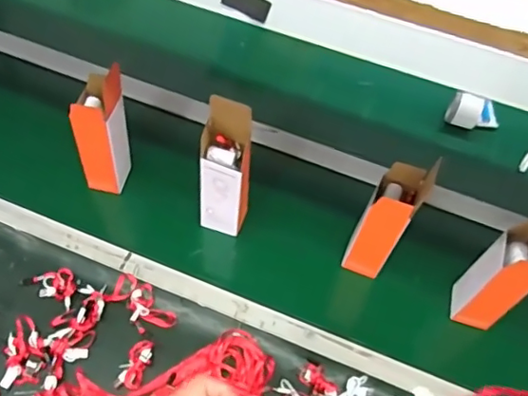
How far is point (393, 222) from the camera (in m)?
0.782
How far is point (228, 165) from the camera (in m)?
0.786
